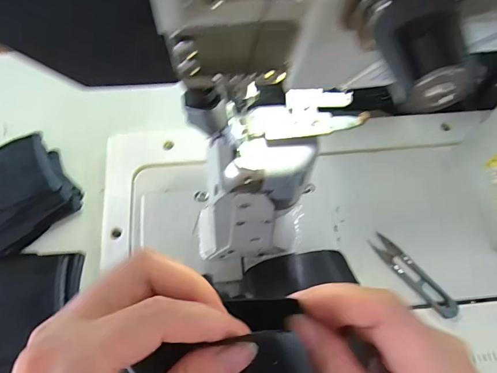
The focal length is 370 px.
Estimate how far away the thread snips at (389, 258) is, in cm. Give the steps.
Endpoints: (376, 235), (457, 314)
Physical span ≈ 11.4 cm
Span in pixels = √((457 - 376)² + (314 - 235)²) = 113 px
Depth = focal length · physical span / span in pixels = 370 · 11.4 / 113 = 37.3 cm
